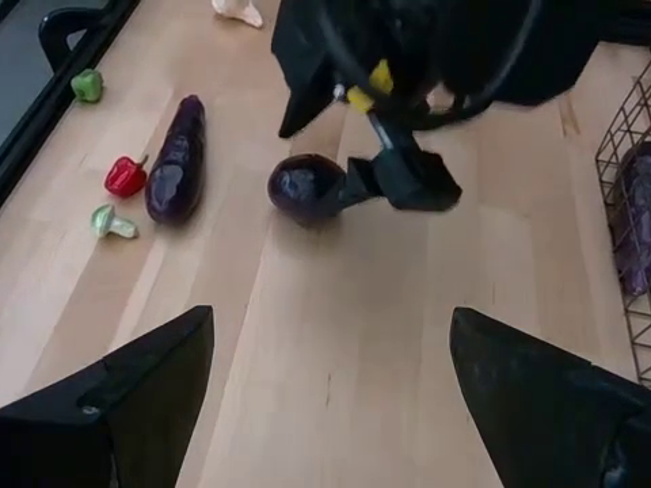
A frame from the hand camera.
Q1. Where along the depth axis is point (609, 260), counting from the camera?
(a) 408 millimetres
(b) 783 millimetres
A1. (a) 408 millimetres

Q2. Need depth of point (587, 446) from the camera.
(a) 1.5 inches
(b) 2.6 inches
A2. (b) 2.6 inches

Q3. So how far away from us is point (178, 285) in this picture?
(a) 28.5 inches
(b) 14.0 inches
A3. (b) 14.0 inches

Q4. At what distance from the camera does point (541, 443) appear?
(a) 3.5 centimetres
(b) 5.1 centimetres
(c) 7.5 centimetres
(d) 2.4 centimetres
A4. (c) 7.5 centimetres

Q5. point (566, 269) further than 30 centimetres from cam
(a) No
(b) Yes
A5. (b) Yes

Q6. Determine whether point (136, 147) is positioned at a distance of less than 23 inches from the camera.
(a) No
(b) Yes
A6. (b) Yes

